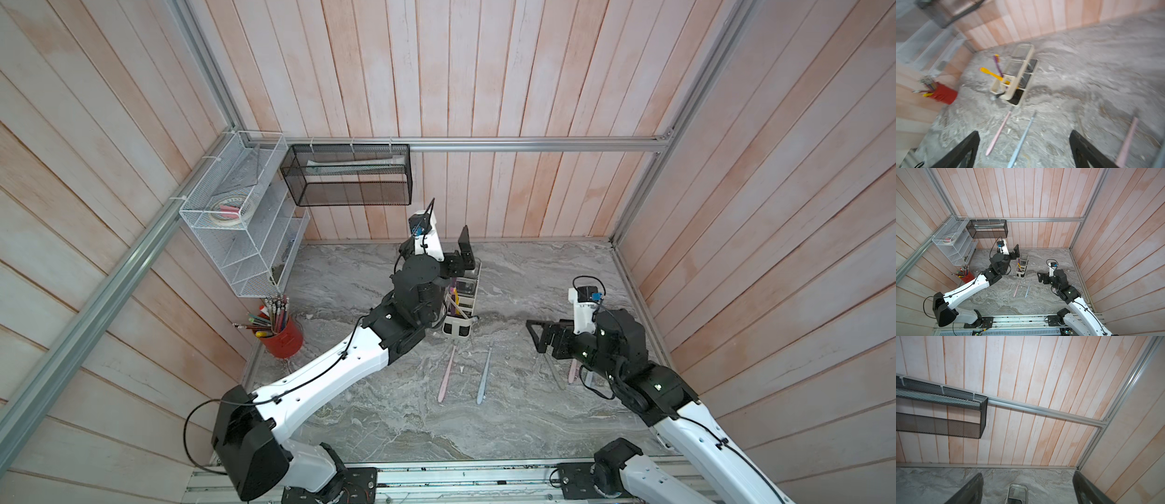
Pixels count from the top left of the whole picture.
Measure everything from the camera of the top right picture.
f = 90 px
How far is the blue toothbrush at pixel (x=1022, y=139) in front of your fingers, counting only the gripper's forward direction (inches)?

About 5.8 in.

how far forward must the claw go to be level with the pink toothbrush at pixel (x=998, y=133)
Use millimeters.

About 189 mm.

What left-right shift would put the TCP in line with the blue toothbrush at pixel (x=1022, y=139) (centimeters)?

1.1 cm to the left.

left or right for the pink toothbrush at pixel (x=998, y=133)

Left.

